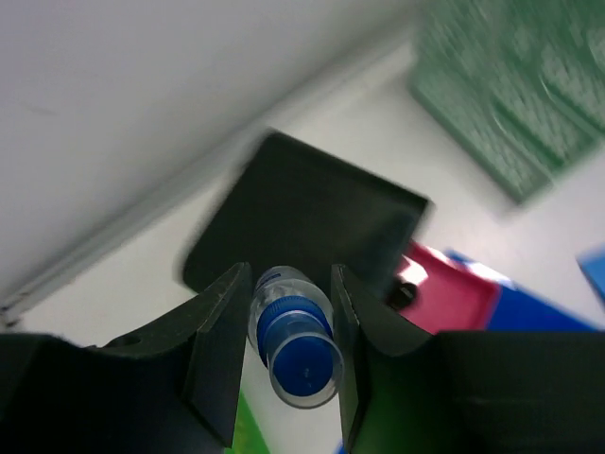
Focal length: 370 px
At what distance from the camera does the blue-capped bottle at x=295, y=345 appear? Give it in meters. Use a full sentence.
The blue-capped bottle at x=295, y=345 appears at a camera distance of 0.100 m.
Report the depth value at the surface at x=360, y=88. Give it in meters. Tell me briefly.
The depth of the surface at x=360, y=88 is 0.601 m.
Which is farther away in this picture, the drawer box at x=311, y=213 or the surface at x=216, y=348? Use a full sentence.
Of the drawer box at x=311, y=213 and the surface at x=216, y=348, the one farther from the camera is the drawer box at x=311, y=213.
In terms of distance from the camera, does the surface at x=215, y=277 exceed the surface at x=326, y=71? (Y/N)
N
